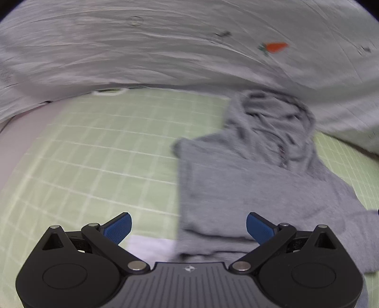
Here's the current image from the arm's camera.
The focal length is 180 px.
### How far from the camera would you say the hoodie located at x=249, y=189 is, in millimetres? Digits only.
230

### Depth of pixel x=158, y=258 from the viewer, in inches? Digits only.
7.1

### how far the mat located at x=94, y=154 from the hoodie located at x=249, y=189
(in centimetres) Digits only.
24.8

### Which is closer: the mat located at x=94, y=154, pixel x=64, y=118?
mat located at x=94, y=154

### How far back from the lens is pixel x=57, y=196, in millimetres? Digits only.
209

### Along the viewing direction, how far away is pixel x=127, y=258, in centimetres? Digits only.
6.4

